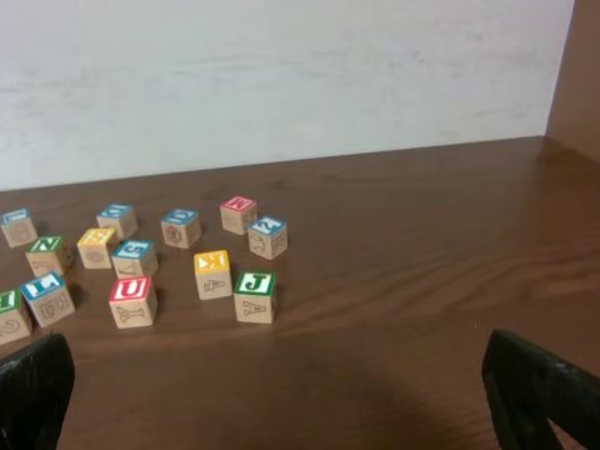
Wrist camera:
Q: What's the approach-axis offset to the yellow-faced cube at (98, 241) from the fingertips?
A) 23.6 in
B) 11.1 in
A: B
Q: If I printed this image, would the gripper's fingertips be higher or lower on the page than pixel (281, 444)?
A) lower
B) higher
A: B
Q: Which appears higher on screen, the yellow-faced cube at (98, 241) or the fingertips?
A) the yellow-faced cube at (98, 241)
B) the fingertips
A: A
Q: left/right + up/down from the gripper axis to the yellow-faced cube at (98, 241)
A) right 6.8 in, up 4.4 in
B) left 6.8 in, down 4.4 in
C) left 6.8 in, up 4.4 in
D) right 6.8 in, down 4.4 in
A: B
